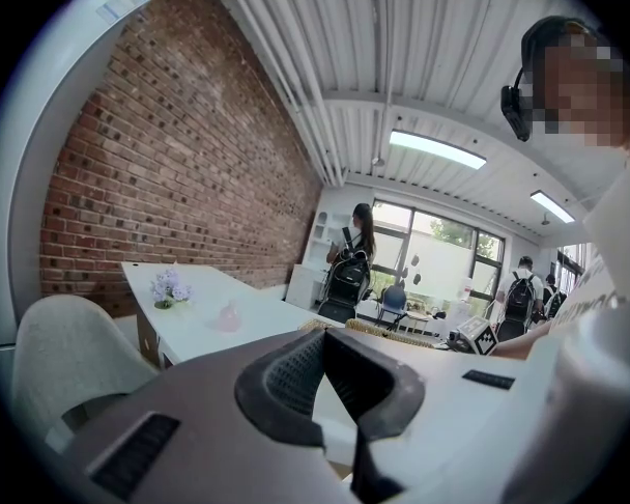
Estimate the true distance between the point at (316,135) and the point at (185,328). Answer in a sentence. The distance separating the point at (316,135) and the point at (185,328) is roughly 227 centimeters.
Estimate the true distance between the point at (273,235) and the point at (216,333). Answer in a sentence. The distance separating the point at (273,235) and the point at (216,333) is roughly 175 centimeters.
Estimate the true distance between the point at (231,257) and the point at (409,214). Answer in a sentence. The distance separating the point at (231,257) and the point at (409,214) is roughly 352 centimeters.
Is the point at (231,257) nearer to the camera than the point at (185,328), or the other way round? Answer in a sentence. From the camera's viewpoint, the closer of the point at (185,328) and the point at (231,257) is the point at (185,328).
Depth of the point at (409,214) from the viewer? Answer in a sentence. Relative to the camera, the point at (409,214) sits at a depth of 313 centimeters.
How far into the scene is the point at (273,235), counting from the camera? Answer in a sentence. Looking through the camera, the point at (273,235) is about 207 centimeters away.
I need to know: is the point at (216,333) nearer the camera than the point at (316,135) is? yes
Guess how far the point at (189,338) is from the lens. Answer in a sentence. The z-distance from the camera to the point at (189,338) is 33 centimeters.
